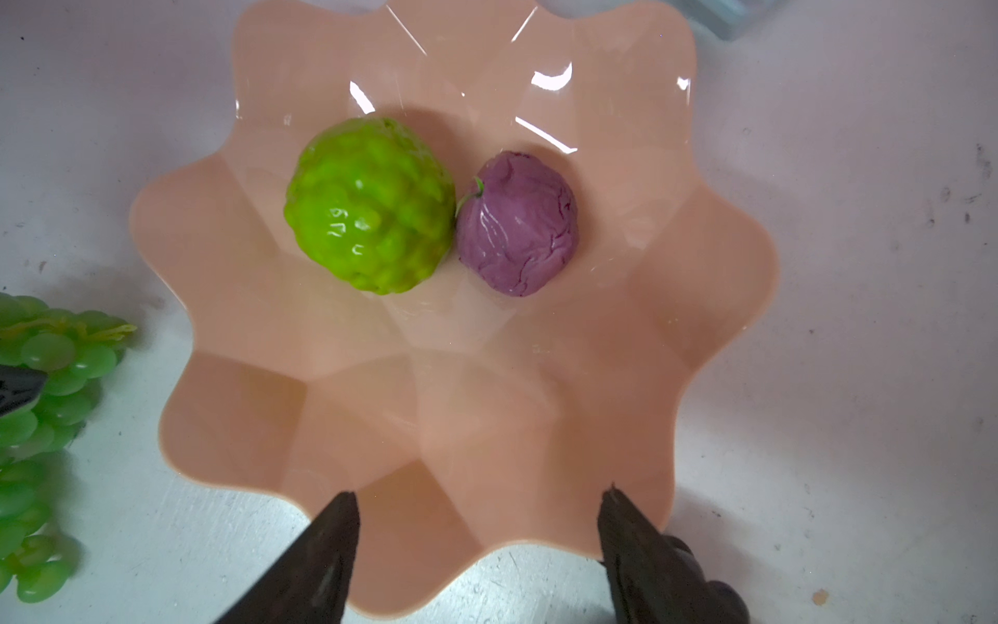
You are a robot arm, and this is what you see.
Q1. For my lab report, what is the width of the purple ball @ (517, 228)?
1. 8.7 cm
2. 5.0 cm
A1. 2.

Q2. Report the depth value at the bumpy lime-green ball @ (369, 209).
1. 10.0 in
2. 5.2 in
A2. 2.

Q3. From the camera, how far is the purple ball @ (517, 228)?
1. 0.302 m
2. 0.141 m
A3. 2.

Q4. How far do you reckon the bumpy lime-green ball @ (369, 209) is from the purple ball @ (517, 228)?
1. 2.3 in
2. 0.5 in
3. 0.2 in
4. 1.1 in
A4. 1.

